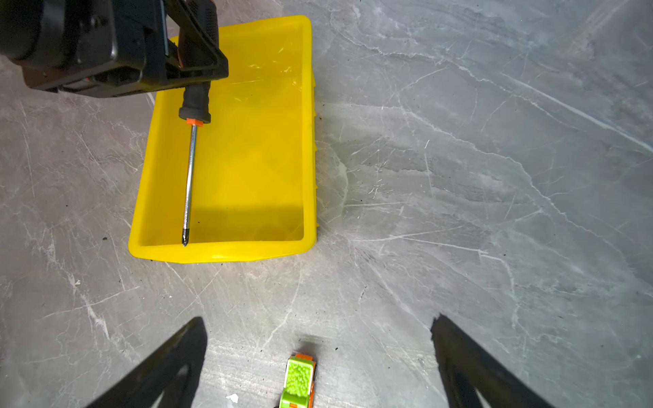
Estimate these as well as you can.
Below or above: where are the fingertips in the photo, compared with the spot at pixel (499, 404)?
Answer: The fingertips appear above the spot at pixel (499, 404) in the photo.
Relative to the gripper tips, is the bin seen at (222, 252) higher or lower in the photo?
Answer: In the photo, the bin seen at (222, 252) appears higher than the gripper tips.
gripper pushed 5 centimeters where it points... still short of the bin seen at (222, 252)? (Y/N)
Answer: Y
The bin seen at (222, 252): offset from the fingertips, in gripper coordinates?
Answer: Move 8.8 centimeters to the left, 4.0 centimeters down and 9.9 centimeters forward.
